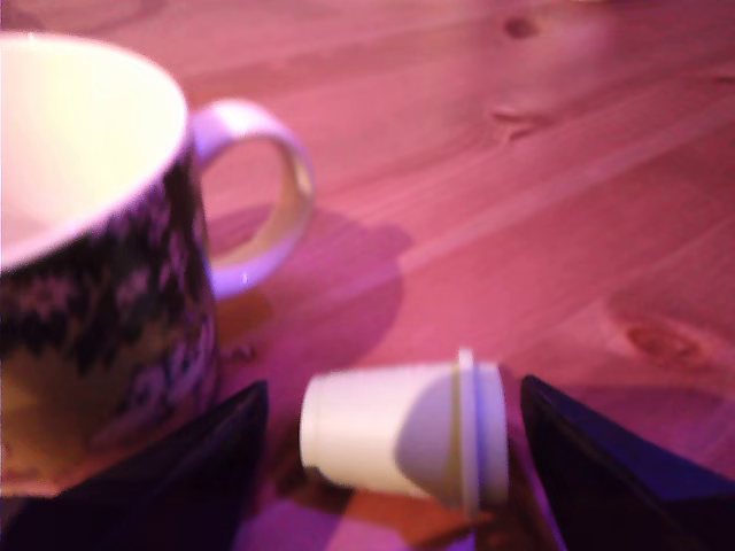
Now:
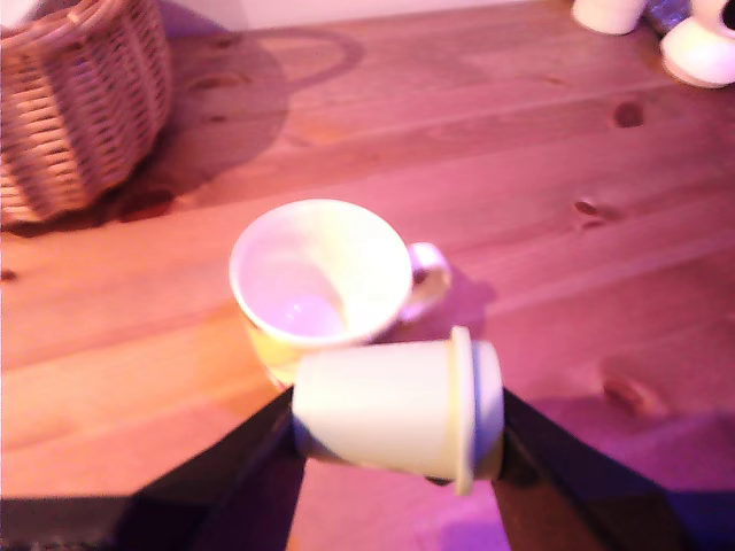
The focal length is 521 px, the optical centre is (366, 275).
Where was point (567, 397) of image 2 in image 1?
[579, 373]
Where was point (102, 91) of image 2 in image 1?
out of view
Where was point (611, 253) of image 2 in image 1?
[560, 160]
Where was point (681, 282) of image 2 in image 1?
[668, 179]
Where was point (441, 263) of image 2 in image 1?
[278, 132]
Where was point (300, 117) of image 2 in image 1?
hidden
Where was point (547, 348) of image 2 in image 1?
[516, 301]
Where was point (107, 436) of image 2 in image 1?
out of view
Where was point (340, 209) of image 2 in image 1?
[22, 46]
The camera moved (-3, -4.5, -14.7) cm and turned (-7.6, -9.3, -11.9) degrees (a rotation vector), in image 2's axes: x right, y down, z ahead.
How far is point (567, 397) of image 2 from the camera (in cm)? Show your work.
Same point in image 1: (579, 373)
Lens distortion: small
Corrected for the turn = (579, 373) rotated by (7.6, 9.3, 11.9) degrees = (659, 361)
Shift in x = 659 - 567 = 92 px
Pixels from centre = 659 - 366 = 293 px
Depth = (focal length * move right - pixels from centre * move ahead) / shift = (521 * (-3) - 293 * (-14.7)) / 92 = (-1563 - (-4307.1)) / 92 = 2744.1 / 92 = 29.8 cm
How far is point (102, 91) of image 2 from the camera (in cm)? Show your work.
Same point in image 1: out of view, so can't triangulate
Depth ≈ 29.9 cm
